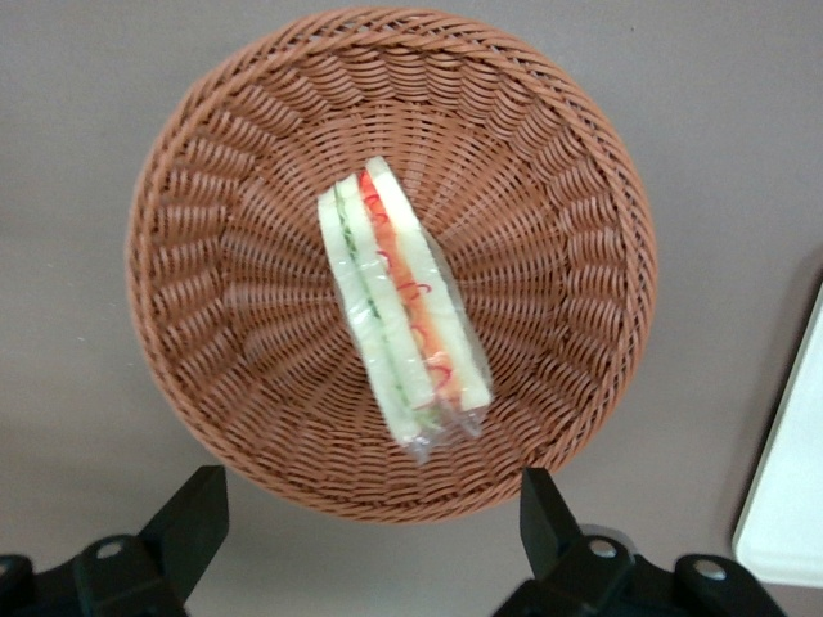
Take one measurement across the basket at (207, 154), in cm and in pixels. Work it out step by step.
True size: about 28.7 cm
Edges: (126, 265), (656, 265)
Size in pixels = 656 - 126 = 530 px
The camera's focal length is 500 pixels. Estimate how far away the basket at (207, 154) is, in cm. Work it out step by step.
Depth = focal length * true size / size in pixels = 500 * 28.7 / 530 = 27.1 cm
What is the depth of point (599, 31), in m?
0.283
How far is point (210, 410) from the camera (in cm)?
30.6
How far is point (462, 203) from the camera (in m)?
0.299
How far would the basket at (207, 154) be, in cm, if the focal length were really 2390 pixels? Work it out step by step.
Depth = focal length * true size / size in pixels = 2390 * 28.7 / 530 = 129.4 cm
